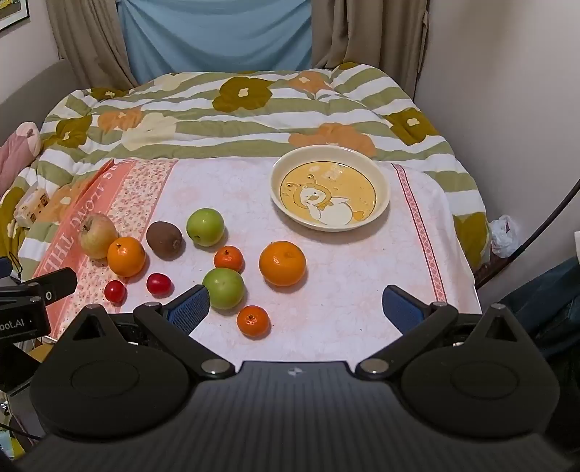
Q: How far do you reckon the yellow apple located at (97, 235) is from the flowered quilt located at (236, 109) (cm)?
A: 79.6 centimetres
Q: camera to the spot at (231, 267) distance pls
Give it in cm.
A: 34.7 centimetres
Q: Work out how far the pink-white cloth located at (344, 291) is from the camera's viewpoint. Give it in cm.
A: 34.9 centimetres
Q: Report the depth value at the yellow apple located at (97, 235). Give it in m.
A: 0.331 metres
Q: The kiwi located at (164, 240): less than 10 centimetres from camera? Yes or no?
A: no
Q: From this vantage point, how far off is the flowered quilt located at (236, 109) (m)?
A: 0.973 metres
